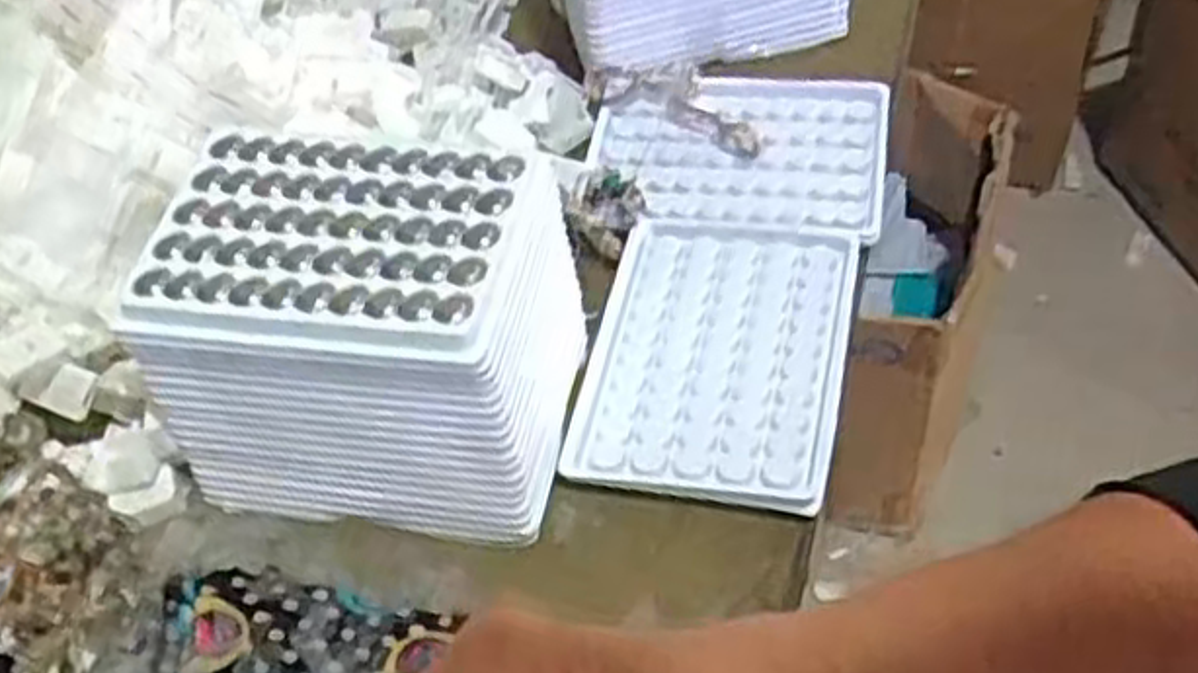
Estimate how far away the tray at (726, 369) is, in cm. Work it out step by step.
Opposite edges: (730, 228), (690, 498)
Actual size ≈ 10.6 cm
Size in the image = √((730 − 690)² + (498 − 228)²) = 273 px
Focal length ≈ 1280 px
Depth = focal length × actual size ÷ size in the image = 1280 × 10.6 ÷ 273 = 49.7 cm
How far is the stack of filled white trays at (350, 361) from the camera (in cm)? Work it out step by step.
Opposite edges: (117, 328), (586, 328)
Actual size ≈ 16.8 cm
Size in the image = 586 − 117 = 469 px
Depth = focal length × actual size ÷ size in the image = 1280 × 16.8 ÷ 469 = 45.9 cm
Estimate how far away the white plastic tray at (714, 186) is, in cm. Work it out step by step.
Opposite edges: (590, 143), (885, 168)
Actual size ≈ 13.3 cm
Size in the image = √((885 − 590)² + (168 − 143)²) = 296 px
Depth = focal length × actual size ÷ size in the image = 1280 × 13.3 ÷ 296 = 57.5 cm
